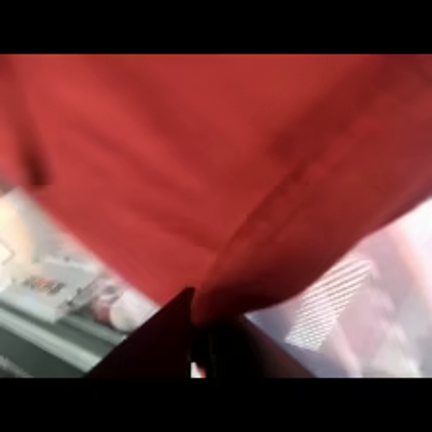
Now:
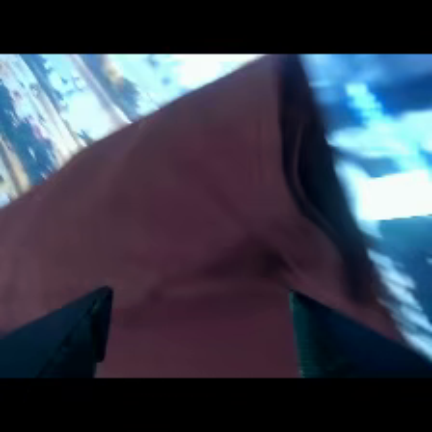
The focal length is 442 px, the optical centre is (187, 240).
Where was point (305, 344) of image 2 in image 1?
on the gripper
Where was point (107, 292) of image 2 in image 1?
on the gripper
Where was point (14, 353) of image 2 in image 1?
on the gripper
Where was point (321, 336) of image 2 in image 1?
on the gripper
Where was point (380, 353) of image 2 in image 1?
on the gripper
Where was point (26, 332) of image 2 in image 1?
on the gripper
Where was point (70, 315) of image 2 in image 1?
on the gripper
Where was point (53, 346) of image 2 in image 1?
on the gripper
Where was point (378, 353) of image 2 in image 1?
on the gripper
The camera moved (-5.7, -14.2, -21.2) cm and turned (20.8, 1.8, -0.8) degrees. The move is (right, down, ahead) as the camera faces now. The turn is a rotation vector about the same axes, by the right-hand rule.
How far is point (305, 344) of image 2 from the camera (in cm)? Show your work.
Same point in image 1: it moves with the camera, so can't triangulate
Estimated depth ≈ 14.9 cm
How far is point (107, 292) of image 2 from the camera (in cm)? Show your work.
Same point in image 1: it moves with the camera, so can't triangulate
Estimated depth ≈ 16.0 cm
